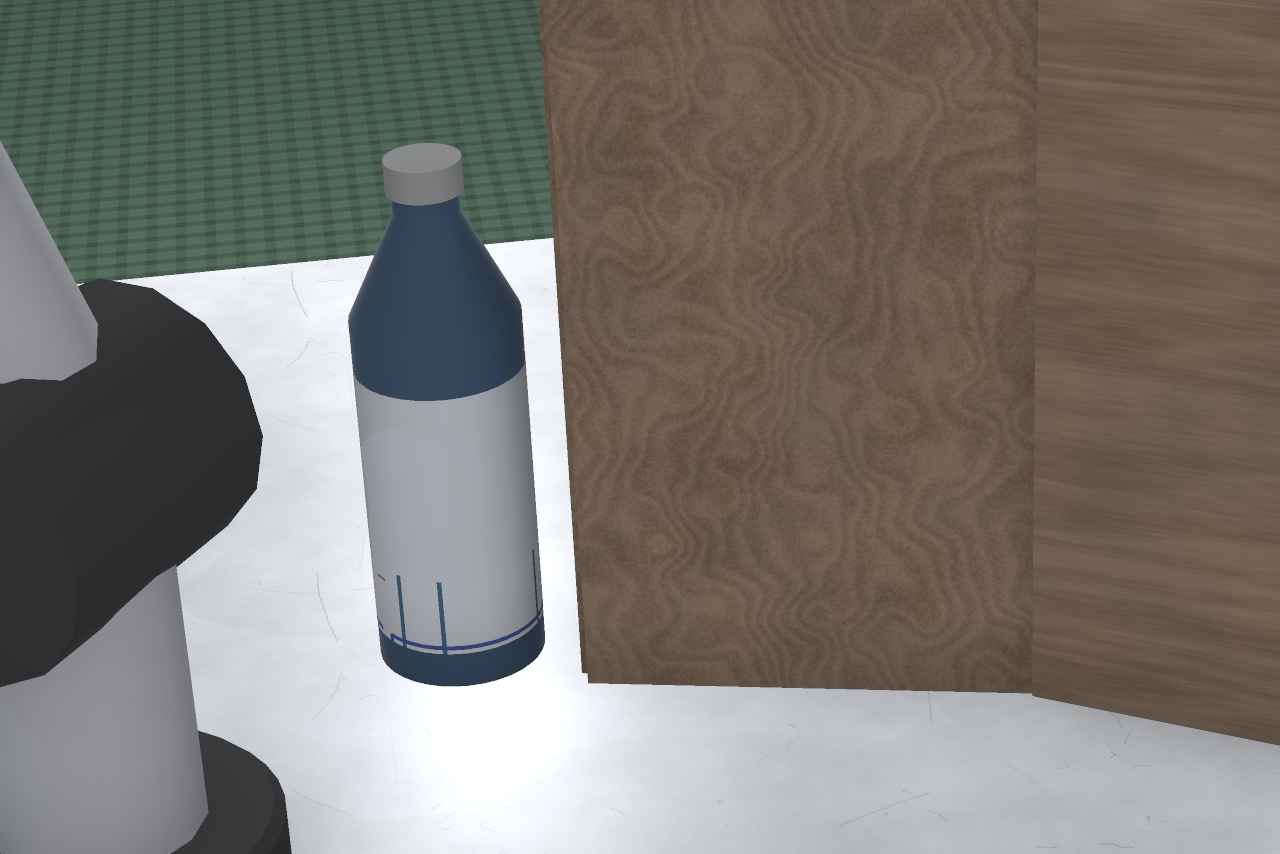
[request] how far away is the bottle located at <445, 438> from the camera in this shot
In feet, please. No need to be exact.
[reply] 4 ft.
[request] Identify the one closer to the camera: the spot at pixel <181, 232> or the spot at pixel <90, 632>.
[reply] The spot at pixel <90, 632>.
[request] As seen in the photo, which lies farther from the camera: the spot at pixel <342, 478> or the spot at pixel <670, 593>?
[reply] The spot at pixel <342, 478>.
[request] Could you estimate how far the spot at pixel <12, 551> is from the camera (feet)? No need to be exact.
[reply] 3 ft.
